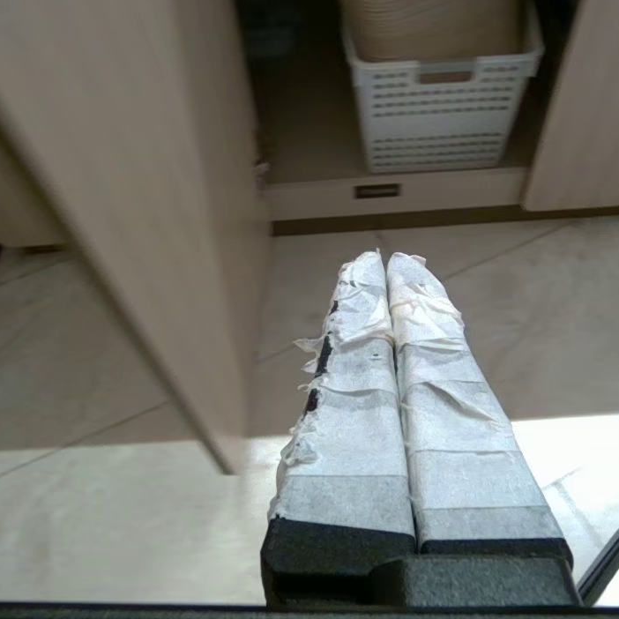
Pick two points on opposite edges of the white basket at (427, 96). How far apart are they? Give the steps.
Real size ≈ 23.7 cm
Edge pixels: (358, 109), (529, 78)
Size in the image = √((529 - 358)² + (109 - 78)²) = 174 px
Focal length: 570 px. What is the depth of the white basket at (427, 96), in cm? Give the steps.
Depth = focal length · real size / size in the image = 570 · 23.7 / 174 = 77.6 cm
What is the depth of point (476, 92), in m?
0.791
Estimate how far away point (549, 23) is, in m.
0.845
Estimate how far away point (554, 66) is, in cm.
82.3
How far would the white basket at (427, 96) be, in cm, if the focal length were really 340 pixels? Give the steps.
Depth = focal length · real size / size in the image = 340 · 23.7 / 174 = 46.3 cm
